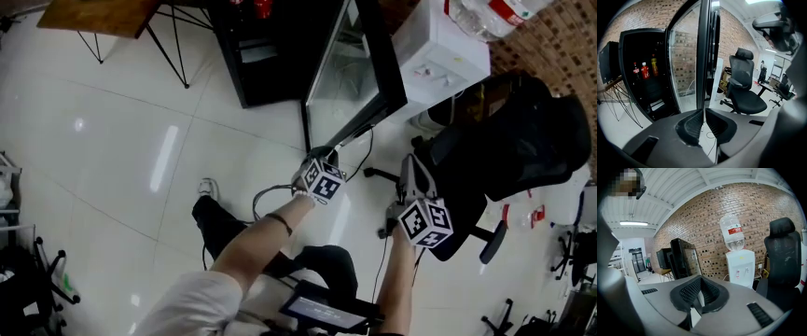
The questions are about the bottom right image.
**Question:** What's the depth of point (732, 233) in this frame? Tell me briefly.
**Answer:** From the lens, point (732, 233) is about 47.0 cm away.

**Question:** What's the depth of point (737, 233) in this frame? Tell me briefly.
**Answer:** From the lens, point (737, 233) is about 44.4 cm away.

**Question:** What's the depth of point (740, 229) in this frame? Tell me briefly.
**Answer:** From the lens, point (740, 229) is about 43.7 cm away.

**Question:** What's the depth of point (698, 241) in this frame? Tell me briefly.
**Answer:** From the lens, point (698, 241) is about 111.2 cm away.

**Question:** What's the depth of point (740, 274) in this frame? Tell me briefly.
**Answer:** From the lens, point (740, 274) is about 42.2 cm away.

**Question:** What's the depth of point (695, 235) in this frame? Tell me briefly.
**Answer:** From the lens, point (695, 235) is about 113.3 cm away.

